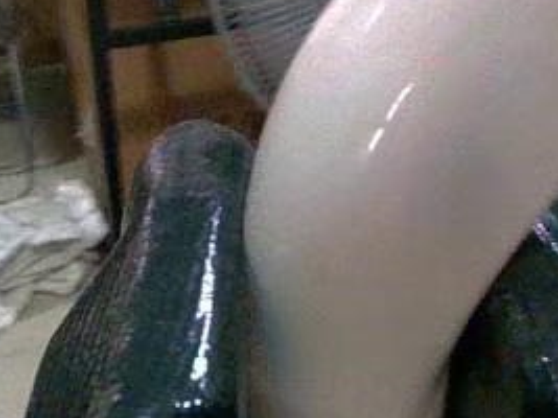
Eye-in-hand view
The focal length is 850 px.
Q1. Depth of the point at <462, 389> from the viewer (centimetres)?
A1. 7.1 cm

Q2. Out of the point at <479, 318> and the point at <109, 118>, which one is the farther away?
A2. The point at <109, 118>

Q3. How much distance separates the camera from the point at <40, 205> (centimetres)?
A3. 130.9 cm

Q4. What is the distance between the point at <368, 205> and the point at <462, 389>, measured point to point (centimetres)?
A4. 1.9 cm

